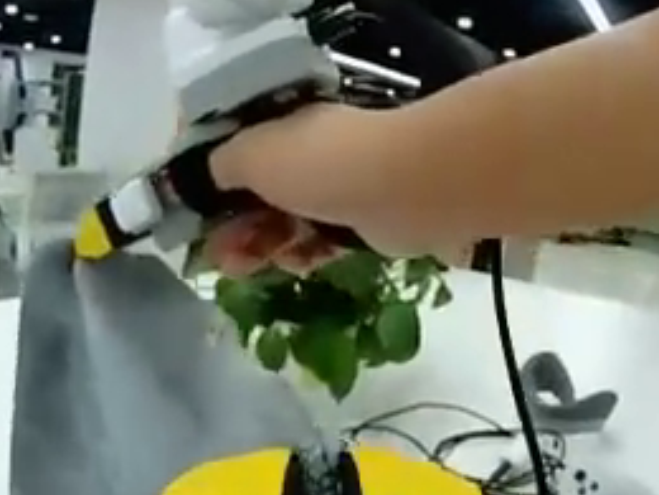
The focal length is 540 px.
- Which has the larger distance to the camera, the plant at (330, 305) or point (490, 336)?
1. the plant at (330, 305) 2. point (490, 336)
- 2. point (490, 336)
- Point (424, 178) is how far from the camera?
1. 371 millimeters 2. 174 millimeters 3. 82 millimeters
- 2. 174 millimeters
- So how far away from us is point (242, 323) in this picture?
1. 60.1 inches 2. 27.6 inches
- 2. 27.6 inches
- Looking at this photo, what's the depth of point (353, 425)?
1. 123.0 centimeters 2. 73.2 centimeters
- 2. 73.2 centimeters
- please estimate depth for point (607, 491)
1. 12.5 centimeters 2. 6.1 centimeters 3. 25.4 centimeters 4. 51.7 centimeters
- 4. 51.7 centimeters
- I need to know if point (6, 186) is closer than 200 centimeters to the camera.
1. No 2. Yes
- 1. No
